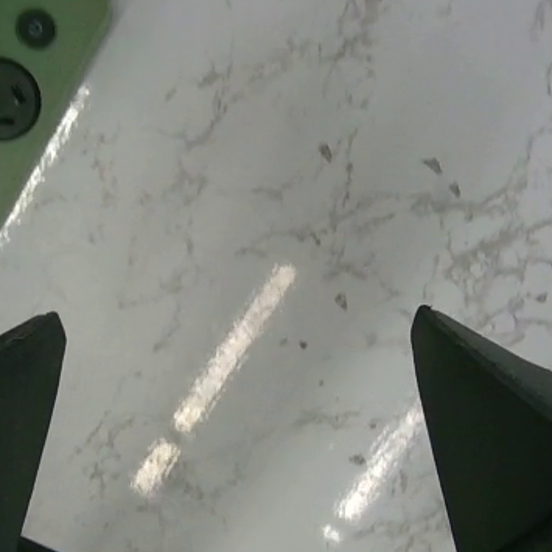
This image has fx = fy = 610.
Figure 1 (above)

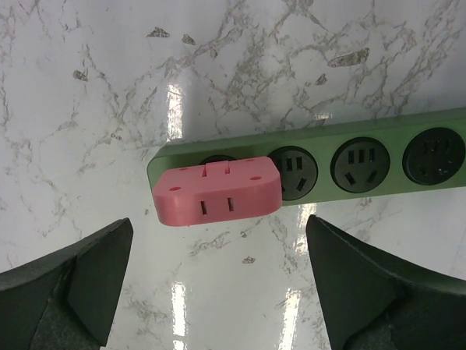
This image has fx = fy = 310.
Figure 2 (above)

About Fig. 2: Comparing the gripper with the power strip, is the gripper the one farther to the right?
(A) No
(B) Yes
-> (A)
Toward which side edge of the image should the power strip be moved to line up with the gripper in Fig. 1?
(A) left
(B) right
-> (B)
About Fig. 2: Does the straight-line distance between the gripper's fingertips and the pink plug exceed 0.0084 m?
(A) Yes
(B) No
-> (A)
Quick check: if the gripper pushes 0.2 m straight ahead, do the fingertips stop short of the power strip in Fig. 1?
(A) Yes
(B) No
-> (B)
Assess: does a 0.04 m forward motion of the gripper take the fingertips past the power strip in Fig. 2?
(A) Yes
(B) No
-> (B)
